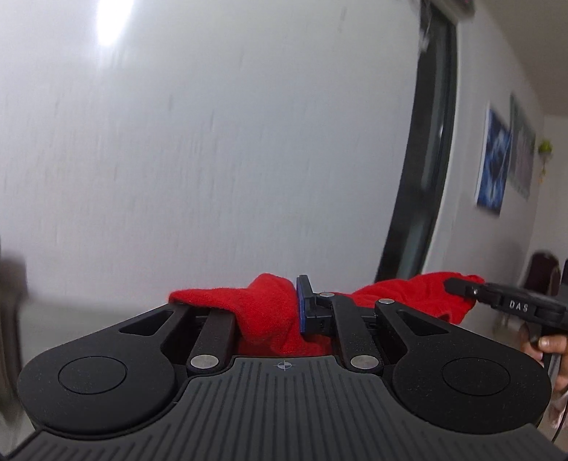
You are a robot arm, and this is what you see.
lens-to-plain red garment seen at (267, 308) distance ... 10.1 cm
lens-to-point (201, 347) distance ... 7.0 cm
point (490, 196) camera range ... 142.3 cm
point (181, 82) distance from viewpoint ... 59.0 cm
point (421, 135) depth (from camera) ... 112.2 cm
